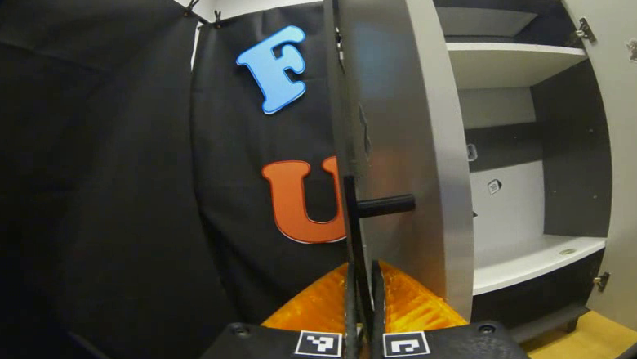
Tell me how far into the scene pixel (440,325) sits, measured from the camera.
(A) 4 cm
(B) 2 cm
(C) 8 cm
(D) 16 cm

(C)

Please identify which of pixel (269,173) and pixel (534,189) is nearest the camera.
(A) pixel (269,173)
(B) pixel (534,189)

(B)

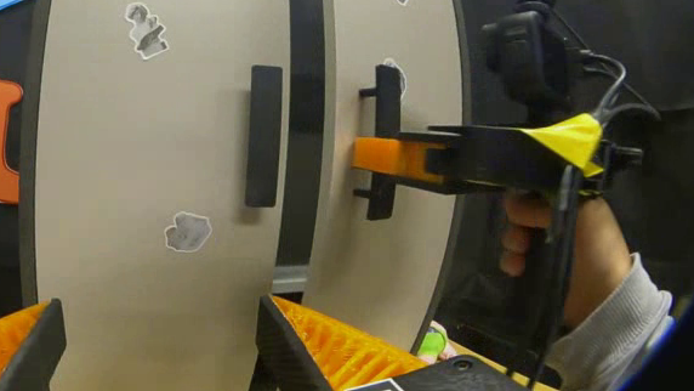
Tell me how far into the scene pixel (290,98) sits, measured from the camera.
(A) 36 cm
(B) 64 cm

(A)

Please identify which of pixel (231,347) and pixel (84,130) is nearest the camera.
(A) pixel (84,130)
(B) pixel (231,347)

(A)

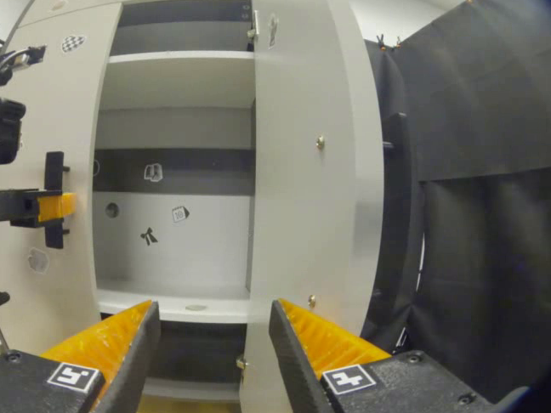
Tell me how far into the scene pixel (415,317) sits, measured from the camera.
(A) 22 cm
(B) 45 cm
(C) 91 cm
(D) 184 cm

(C)

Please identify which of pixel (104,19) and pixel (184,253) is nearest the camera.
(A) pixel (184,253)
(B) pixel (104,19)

(B)

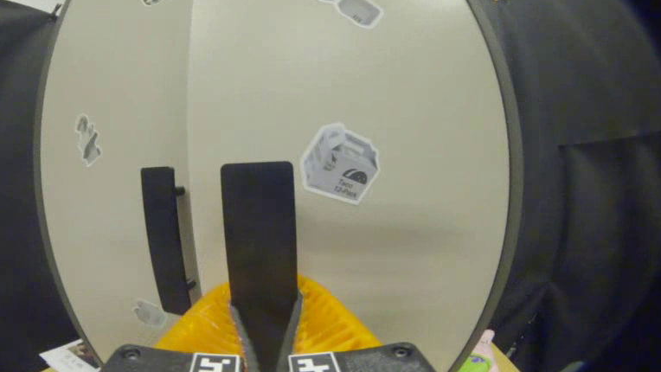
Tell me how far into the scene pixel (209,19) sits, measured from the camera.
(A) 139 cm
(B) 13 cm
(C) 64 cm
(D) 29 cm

(B)

